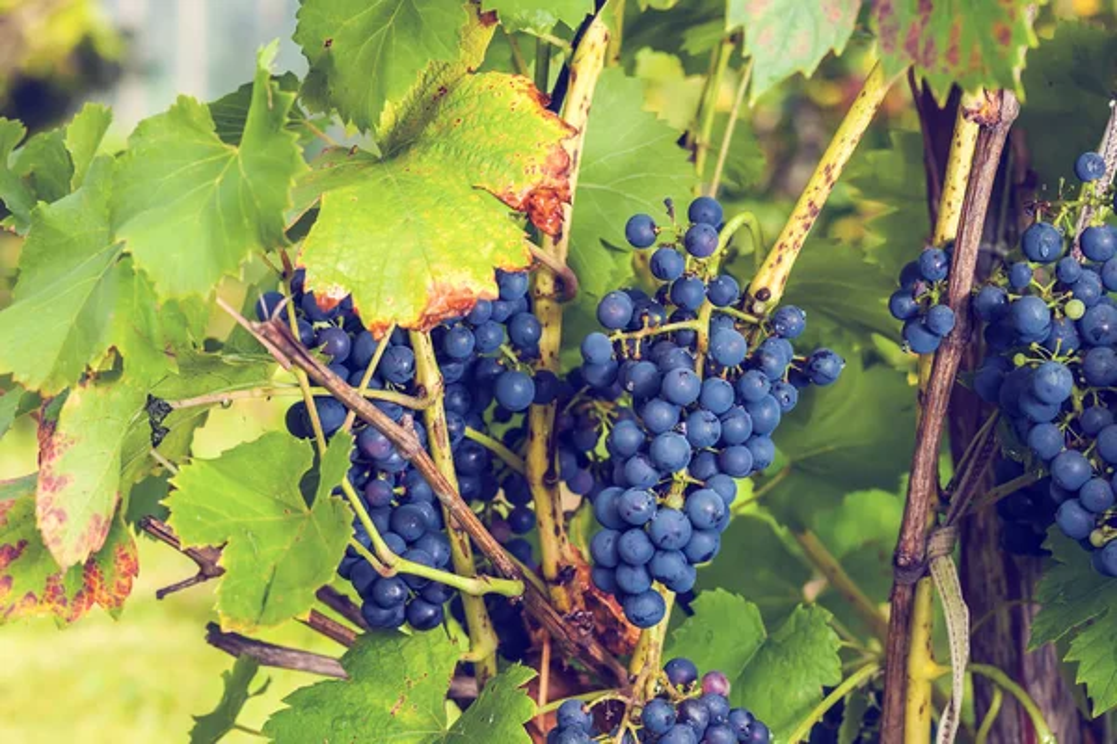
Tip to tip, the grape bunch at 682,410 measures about 172mm.
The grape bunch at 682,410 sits 765mm from the camera.
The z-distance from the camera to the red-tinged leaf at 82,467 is 756mm.
